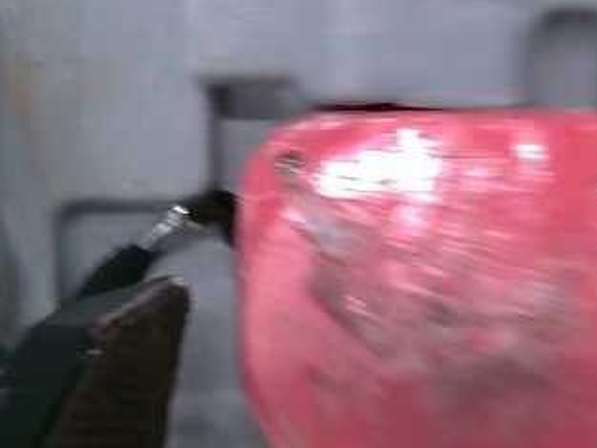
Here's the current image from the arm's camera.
Is distance camera to the tape measure @ column 439, row 353 smaller than 0.2 m?
Answer:
Yep.
Tell me the distance between point column 517, row 298 and point column 61, row 427. A rough figure will do.
Answer:
Around 0.06 m.
quick q: point column 517, row 298 under 0.2 m from the cam?
Answer:
Yep.
